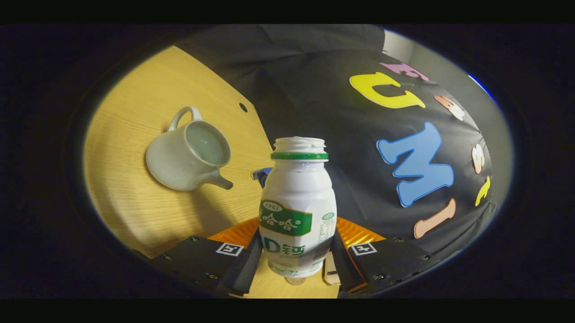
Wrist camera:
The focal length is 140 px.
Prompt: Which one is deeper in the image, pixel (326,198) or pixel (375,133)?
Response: pixel (375,133)

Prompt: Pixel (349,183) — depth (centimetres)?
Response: about 44 cm

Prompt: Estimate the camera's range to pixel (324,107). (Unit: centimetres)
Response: about 47 cm

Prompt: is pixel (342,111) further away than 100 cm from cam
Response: no

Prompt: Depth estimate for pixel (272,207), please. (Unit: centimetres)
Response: about 9 cm

